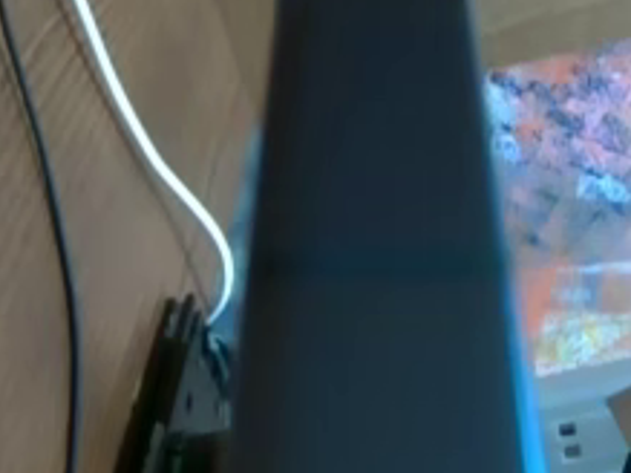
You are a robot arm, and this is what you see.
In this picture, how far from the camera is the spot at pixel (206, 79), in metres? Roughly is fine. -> 0.83 m
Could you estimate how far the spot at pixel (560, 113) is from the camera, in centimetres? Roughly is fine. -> 99 cm
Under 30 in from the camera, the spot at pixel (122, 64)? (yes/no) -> yes
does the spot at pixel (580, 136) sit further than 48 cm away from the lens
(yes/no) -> yes
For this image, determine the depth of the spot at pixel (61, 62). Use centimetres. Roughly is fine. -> 55 cm
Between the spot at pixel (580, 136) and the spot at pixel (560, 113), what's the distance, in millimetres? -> 37 mm
